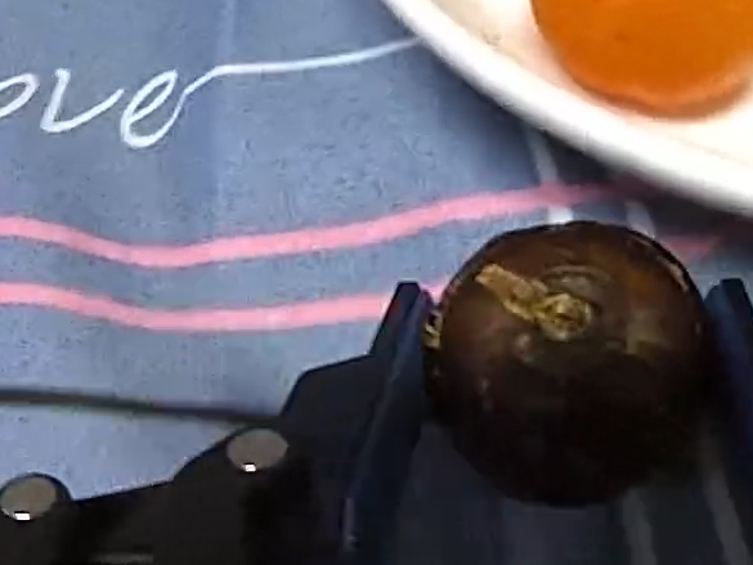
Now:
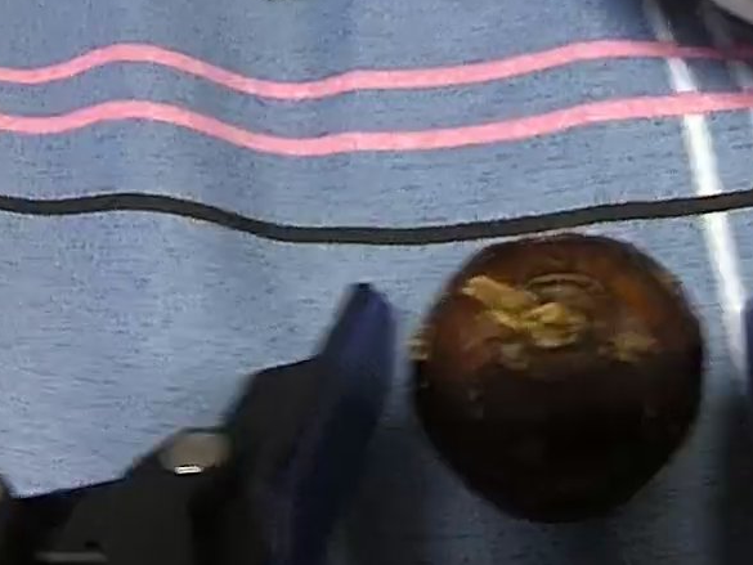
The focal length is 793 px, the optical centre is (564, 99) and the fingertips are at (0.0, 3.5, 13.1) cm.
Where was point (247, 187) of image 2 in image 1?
[120, 375]
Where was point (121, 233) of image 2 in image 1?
[16, 427]
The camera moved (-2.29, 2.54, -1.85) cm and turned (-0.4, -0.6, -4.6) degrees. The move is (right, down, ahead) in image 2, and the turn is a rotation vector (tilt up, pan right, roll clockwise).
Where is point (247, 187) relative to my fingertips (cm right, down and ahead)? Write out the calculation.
Match in image 1: (120, 375)
Lens distortion: too large to triangulate
Depth by eye ≈ 13.4 cm
Right of the camera ≈ -5.7 cm
Down from the camera ≈ 1.6 cm
From the fingertips = (right, down, depth) − fingertips = (-5.7, 1.6, 13.4) − (0.0, 3.5, 13.1) = (-5.7, -1.9, 0.3) cm
If I closed now, would that point be between the fingertips? no
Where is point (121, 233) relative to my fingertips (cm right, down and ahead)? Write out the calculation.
Match in image 1: (16, 427)
Lens distortion: too large to triangulate
Depth by eye ≈ 12.6 cm
Right of the camera ≈ -8.0 cm
Down from the camera ≈ 2.4 cm
From the fingertips = (right, down, depth) − fingertips = (-8.0, 2.4, 12.6) − (0.0, 3.5, 13.1) = (-8.0, -1.1, -0.5) cm
If I closed now, would that point be between the fingertips? no
